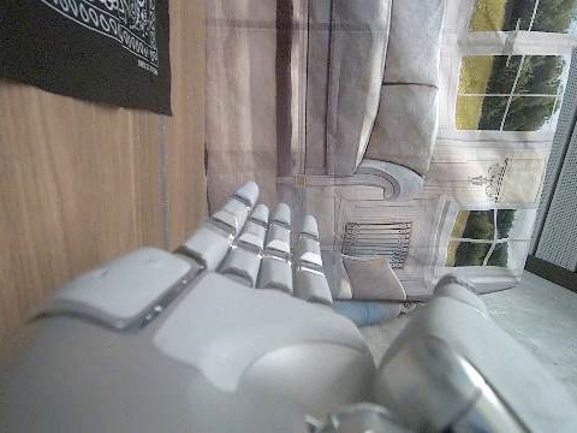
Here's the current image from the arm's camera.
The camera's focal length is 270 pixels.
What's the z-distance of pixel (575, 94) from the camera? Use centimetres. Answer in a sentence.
In camera coordinates, pixel (575, 94) has a depth of 120.4 centimetres.
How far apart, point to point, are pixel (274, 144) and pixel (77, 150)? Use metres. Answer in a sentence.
A straight line from pixel (274, 144) to pixel (77, 150) would be 0.458 metres long.
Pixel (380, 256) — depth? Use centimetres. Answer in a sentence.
Along the camera's viewing axis, pixel (380, 256) is 74.9 centimetres out.
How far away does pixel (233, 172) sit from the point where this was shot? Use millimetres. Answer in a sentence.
Pixel (233, 172) is at a depth of 652 millimetres.
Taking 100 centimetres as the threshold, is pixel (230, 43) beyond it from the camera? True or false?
False.
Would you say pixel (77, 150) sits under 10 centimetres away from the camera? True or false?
False.
